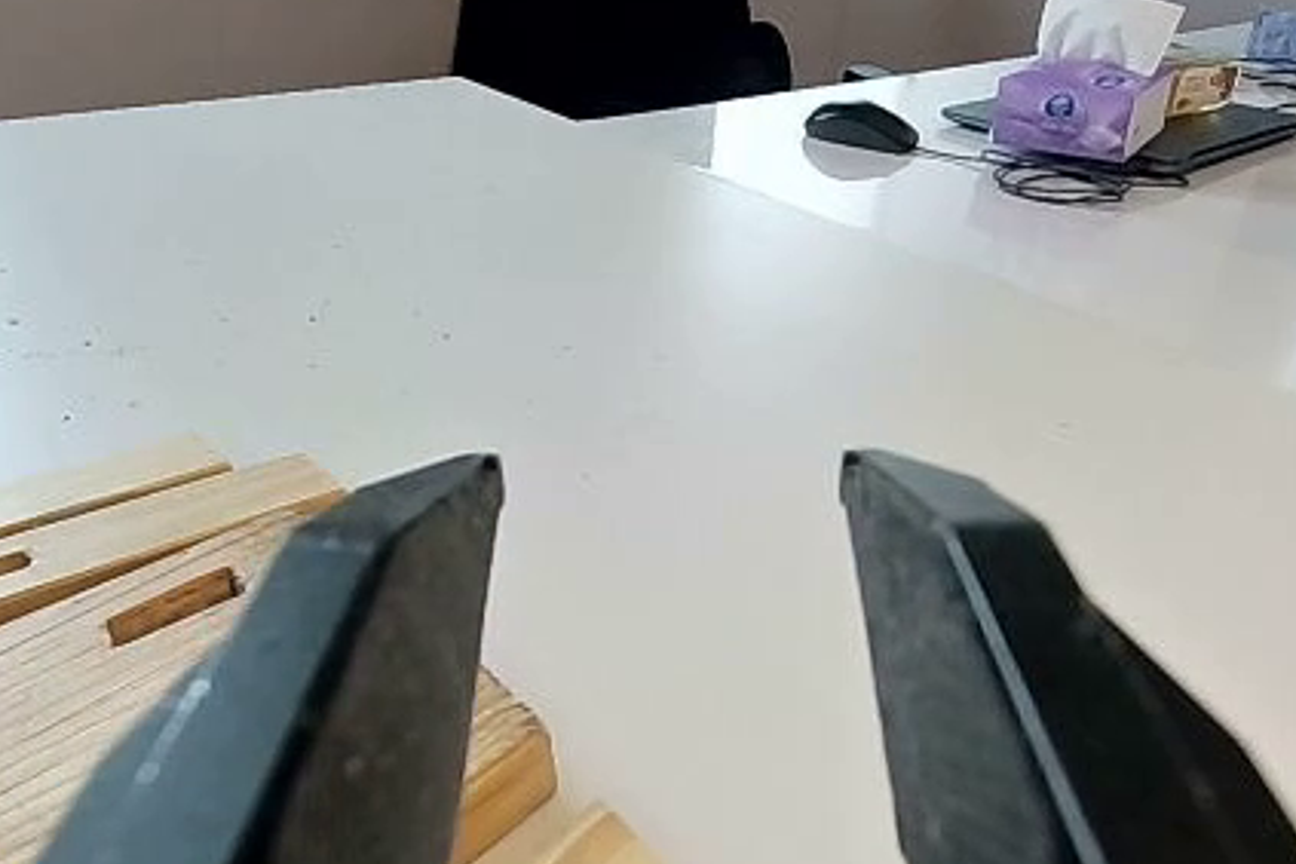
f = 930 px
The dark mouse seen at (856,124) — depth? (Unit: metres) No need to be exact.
0.81 metres
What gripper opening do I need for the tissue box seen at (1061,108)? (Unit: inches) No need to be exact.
3 inches
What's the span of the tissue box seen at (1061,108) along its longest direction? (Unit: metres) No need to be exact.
0.14 metres
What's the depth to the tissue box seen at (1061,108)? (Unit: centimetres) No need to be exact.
76 centimetres
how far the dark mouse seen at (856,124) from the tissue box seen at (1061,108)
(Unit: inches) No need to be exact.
7 inches
